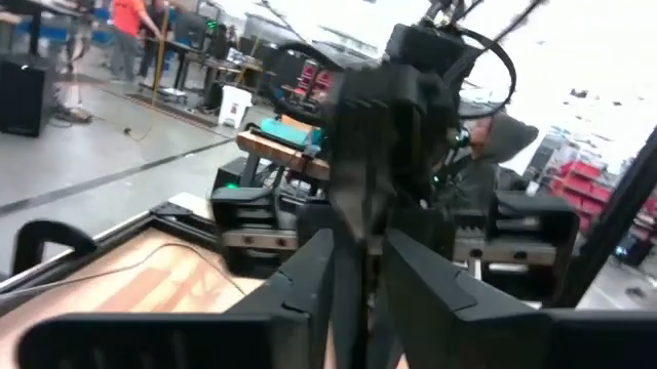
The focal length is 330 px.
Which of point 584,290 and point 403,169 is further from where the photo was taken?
point 584,290

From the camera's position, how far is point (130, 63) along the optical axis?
4.83m

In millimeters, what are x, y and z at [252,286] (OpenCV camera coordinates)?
(-132, 167, 559)

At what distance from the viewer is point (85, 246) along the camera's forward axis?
46.1 cm

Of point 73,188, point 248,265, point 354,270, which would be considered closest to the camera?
point 354,270

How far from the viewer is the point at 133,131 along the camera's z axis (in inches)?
148.20

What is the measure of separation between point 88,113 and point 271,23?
2.77 metres

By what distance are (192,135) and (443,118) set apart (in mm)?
4757

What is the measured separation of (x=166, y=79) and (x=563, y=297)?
571.5cm

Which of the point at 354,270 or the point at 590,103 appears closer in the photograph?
the point at 354,270

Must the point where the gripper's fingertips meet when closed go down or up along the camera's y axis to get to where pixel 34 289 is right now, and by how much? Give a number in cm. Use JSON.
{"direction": "down", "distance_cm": 10.2}

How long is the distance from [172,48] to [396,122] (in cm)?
575.8

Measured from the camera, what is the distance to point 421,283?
0.07 m

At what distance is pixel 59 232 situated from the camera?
44.9 cm

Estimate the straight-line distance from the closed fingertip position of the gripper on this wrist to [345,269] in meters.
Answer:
0.04

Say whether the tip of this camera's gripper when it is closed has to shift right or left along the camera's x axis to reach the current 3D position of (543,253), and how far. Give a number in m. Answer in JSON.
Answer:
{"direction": "right", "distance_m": 0.094}

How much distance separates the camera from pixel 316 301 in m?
0.07

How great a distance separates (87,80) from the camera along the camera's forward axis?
4.81m

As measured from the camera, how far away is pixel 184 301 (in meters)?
0.47

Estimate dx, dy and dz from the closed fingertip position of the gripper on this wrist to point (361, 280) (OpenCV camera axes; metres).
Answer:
(0.003, 0.021, 0.033)

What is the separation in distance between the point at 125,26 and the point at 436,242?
565.0 centimetres

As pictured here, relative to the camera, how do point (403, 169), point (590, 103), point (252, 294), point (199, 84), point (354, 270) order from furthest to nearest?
1. point (199, 84)
2. point (590, 103)
3. point (403, 169)
4. point (354, 270)
5. point (252, 294)

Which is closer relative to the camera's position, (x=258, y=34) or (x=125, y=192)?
(x=125, y=192)

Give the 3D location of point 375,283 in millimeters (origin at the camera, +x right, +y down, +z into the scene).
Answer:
(19, 41, 142)

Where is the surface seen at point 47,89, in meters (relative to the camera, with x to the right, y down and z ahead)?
(-2.380, -0.821, 2.763)

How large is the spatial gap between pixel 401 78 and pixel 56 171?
3.06m

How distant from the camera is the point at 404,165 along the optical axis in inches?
6.69
